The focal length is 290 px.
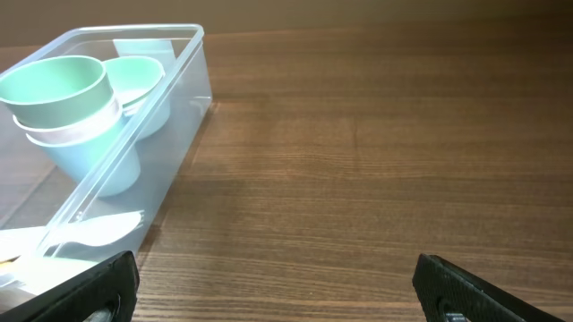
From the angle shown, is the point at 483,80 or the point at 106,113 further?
the point at 483,80

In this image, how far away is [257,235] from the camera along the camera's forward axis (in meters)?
0.255

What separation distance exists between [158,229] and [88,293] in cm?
20.9

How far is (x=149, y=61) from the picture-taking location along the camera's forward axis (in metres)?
0.371

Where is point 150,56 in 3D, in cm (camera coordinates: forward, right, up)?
(37.7, -17.4, 13.5)

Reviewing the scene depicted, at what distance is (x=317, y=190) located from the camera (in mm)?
286

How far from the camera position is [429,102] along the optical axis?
37.4 cm

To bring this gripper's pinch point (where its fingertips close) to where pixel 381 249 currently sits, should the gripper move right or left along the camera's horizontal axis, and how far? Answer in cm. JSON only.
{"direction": "right", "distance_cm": 8.1}

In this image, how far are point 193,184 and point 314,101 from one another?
19.3 cm

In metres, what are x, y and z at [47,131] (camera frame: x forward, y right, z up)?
(0.215, -0.177, 0.021)

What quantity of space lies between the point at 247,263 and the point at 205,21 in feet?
1.633

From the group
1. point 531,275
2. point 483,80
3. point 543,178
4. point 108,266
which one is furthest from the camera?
point 483,80

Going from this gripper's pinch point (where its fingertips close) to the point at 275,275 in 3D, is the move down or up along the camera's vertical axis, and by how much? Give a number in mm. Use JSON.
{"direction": "down", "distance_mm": 57}

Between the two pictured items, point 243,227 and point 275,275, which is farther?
point 243,227

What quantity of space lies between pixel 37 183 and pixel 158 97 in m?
0.198

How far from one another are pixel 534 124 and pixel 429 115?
0.373 feet

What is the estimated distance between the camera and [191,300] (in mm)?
219

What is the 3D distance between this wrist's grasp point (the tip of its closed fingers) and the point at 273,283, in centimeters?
14.4

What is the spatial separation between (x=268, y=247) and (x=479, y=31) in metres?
0.535

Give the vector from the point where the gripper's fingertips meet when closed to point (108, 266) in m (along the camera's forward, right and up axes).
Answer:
(-0.016, -0.048, 0.006)

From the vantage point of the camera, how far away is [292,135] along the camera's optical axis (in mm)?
345

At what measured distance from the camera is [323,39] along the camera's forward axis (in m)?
0.524

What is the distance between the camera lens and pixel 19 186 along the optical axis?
31.6 cm

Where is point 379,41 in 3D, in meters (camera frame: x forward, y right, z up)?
(0.504, 0.166, 0.207)

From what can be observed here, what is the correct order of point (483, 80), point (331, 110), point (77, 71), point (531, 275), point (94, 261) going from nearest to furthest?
point (94, 261), point (531, 275), point (77, 71), point (331, 110), point (483, 80)

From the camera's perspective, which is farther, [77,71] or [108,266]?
[77,71]

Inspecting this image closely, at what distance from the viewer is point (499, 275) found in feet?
0.713
